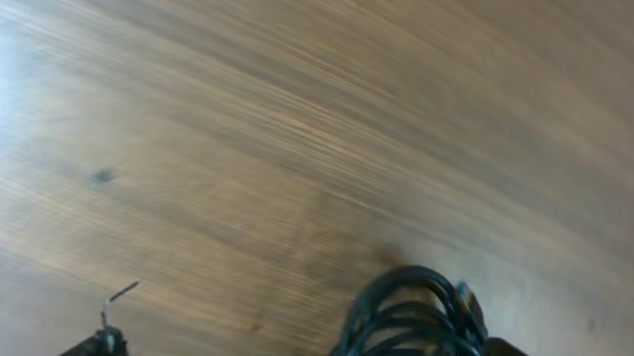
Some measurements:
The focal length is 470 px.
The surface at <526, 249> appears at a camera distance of 330 mm.
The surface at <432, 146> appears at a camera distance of 304 mm.
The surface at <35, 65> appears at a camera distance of 233 mm.
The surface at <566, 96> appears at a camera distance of 336 mm.
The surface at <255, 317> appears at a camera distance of 271 mm.
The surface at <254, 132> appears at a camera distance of 268 mm.
